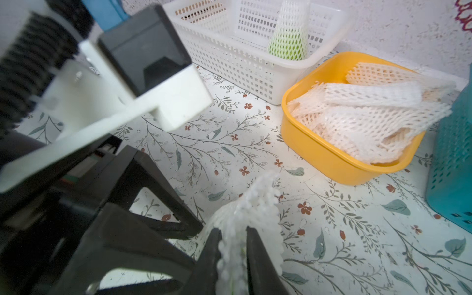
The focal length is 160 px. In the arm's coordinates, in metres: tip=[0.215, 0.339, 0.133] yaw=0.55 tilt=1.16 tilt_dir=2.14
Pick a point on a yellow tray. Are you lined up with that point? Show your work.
Yellow tray: at (345, 169)
Spot straight below the gripper: (239, 264)
Offset right in the image ≈ 0.131 m
Offset up in the image ≈ 0.087 m
Image right, in the arm's axes = (cos(yaw), sin(yaw)) = (cos(0.55), sin(0.55)) = (0.853, 0.523)
Image up, in the arm's axes = (-sin(yaw), cos(yaw)) = (-0.523, 0.853)
Move = offset right · image right + offset up · image up = 0.131 · (0.853, 0.523) + 0.087 · (-0.523, 0.853) = (0.066, 0.143) m
Target = tip + move = (0.215, 0.339) + (0.066, 0.143) = (0.281, 0.482) m
Distance to move = √(0.066² + 0.143²) = 0.157 m
Lined up (within 0.02 m)? 0.157 ≥ 0.02, so no
